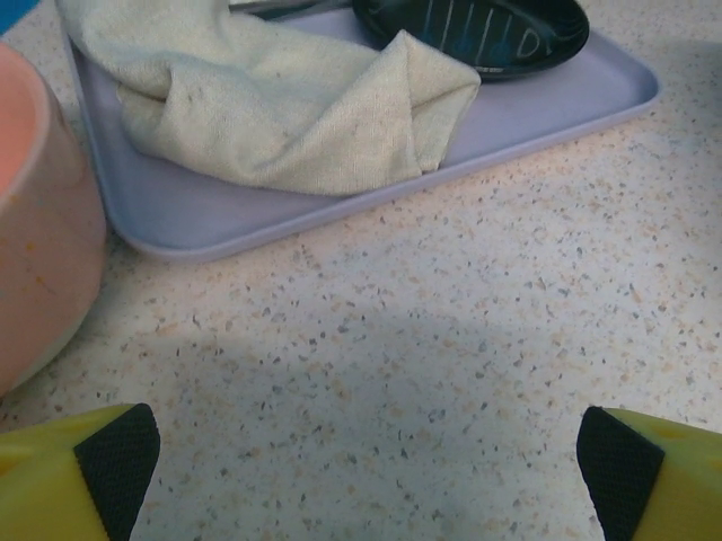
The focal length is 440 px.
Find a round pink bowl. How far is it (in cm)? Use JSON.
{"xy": [34, 225], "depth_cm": 10.9}
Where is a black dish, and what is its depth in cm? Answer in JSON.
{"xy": [485, 27], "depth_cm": 28.0}
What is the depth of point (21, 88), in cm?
12.4
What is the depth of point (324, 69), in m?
0.234
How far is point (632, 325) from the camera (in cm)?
17.6
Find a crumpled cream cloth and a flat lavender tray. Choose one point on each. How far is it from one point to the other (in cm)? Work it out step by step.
Crumpled cream cloth: at (281, 103), depth ≈ 20.0 cm
Flat lavender tray: at (226, 215), depth ≈ 18.7 cm
Gap across the image ≈ 5.7 cm
Depth gap = 20.0 - 18.7 = 1.3 cm
Distance = √(gap across the image² + depth gap²) = √(5.7² + 1.3²) = 5.8 cm
